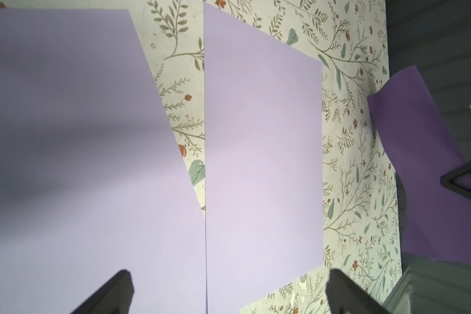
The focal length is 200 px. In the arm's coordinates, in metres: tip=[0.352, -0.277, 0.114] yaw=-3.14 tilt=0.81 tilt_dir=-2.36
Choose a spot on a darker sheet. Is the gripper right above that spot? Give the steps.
Darker sheet: at (428, 171)
Going straight down, the gripper lands at: (160, 233)
Error right in the picture ≈ 0.392 m
Error up in the picture ≈ 0.052 m
Picture right, in the arm's axes = (cos(yaw), sin(yaw)) = (cos(-3.14), sin(-3.14)) = (-1.000, -0.002)
Picture up, in the arm's axes = (-sin(yaw), cos(yaw)) = (0.002, -1.000)
Move = error right × picture right + error up × picture up = 0.392 × (-1.000, -0.002) + 0.052 × (0.002, -1.000) = (-0.392, -0.053) m
Goal = tip + move = (0.352, -0.277) + (-0.392, -0.053) = (-0.040, -0.330) m
Distance to move = √((-0.392)² + (-0.053)²) = 0.396 m
Lined up (within 0.02 m)? 0.396 ≥ 0.02, so no
